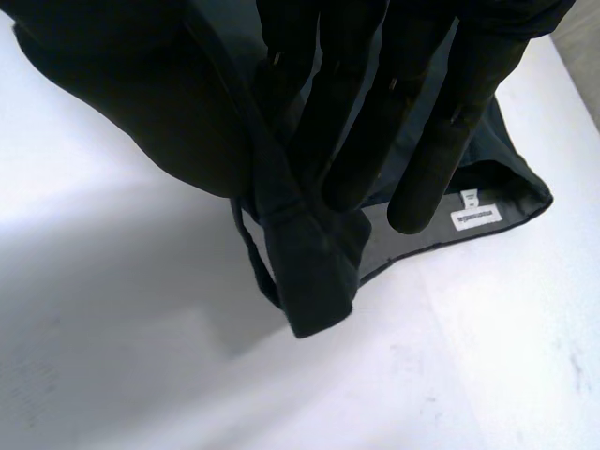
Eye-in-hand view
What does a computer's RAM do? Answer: It temporarily holds the data and programs the computer is currently using.
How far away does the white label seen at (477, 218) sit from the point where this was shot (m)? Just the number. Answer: 0.324
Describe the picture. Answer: A black robotic hand is over a dark garment with a grey inner band and white labels, on a white surface.
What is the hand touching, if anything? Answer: It appears to be touching or gripping a dark piece of clothing.
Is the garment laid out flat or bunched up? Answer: It is partly bunched up, with a section folded over near the fingers.
